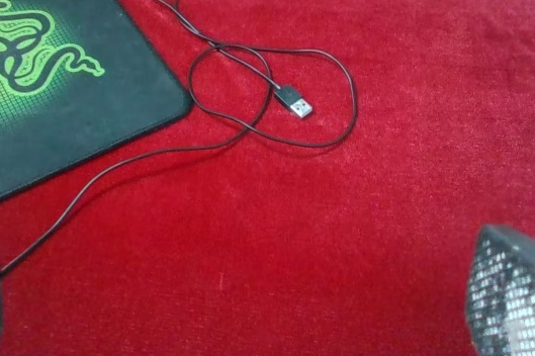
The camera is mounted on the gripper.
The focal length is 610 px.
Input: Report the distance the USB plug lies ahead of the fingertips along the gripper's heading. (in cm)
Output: Along the tool axis, the USB plug sits beyond the tool tip by 33.6 centimetres.
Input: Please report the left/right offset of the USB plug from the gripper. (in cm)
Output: The lateral offset of the USB plug from the gripper fingertips is 5.7 centimetres to the right.
